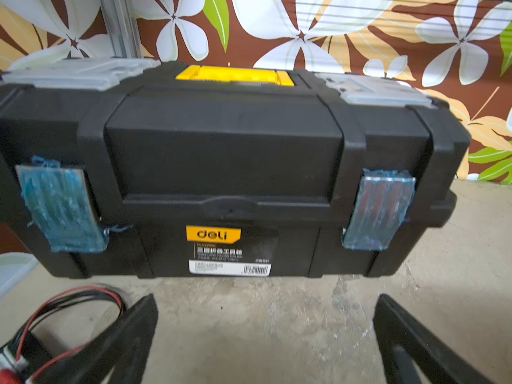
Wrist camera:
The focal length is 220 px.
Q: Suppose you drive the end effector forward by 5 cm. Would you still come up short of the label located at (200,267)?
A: yes
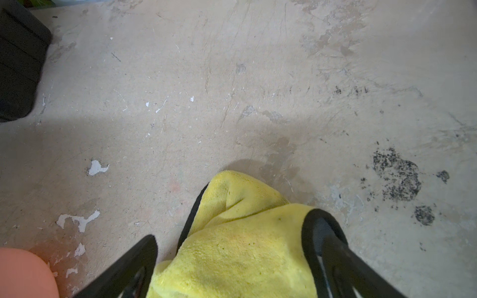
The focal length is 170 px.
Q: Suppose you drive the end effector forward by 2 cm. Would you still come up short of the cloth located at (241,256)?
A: yes
